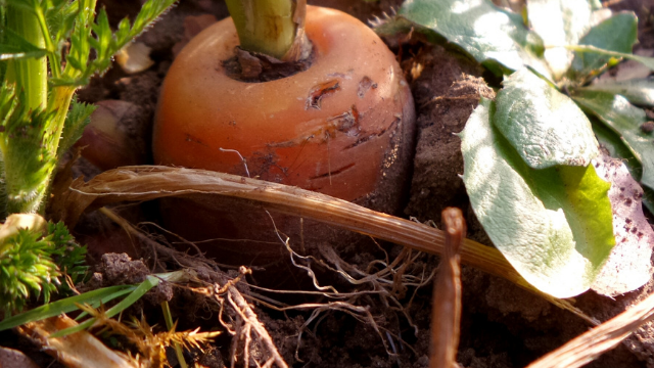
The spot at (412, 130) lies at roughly 172 millimetres from the camera.
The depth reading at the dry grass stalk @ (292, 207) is 147 millimetres.
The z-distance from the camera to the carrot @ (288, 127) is 156 millimetres.
